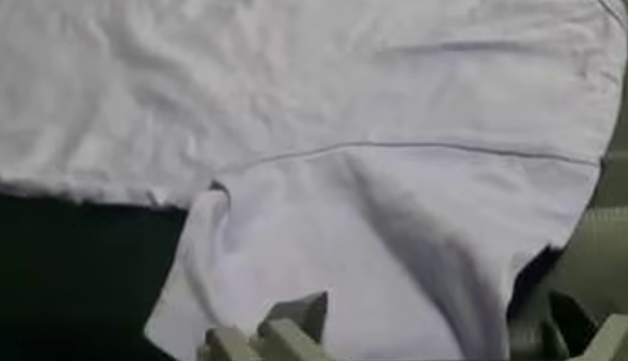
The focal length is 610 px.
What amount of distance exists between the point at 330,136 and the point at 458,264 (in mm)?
118

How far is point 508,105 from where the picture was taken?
31.6cm

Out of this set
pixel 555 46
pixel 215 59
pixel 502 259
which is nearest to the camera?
pixel 502 259

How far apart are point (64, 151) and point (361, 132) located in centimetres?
17.5

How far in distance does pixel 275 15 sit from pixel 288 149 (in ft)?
0.47

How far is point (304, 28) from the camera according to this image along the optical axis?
417mm

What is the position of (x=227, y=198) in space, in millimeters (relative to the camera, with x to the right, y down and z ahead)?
(-39, 8, 297)

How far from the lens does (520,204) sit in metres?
0.27

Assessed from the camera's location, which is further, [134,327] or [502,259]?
[134,327]

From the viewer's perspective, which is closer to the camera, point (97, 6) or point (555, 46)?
point (555, 46)

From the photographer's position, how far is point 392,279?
258 millimetres

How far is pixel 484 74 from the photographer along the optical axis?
340 mm

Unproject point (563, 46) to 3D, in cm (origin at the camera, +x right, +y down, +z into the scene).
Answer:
(14.8, -8.0, 34.1)

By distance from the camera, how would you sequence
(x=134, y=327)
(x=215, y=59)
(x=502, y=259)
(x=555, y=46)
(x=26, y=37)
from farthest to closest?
(x=26, y=37)
(x=215, y=59)
(x=555, y=46)
(x=134, y=327)
(x=502, y=259)

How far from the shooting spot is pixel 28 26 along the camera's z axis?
0.51 metres

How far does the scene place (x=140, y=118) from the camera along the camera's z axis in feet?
1.25

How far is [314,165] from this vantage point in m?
0.30

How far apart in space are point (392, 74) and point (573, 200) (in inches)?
5.46

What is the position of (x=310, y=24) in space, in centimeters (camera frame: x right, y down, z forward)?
(-0.2, -10.7, 41.7)

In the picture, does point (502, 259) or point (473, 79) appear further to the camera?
point (473, 79)

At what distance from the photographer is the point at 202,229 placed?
284mm

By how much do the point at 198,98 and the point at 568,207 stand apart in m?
0.23

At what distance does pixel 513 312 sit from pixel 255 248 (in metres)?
0.12
